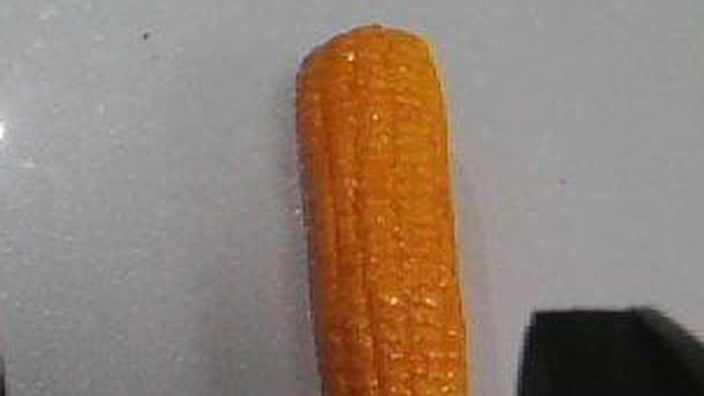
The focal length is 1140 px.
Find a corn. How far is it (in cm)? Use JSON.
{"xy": [371, 117], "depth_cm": 31.7}
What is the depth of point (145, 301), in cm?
33.6
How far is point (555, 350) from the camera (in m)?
0.105
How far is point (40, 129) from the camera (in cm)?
36.8
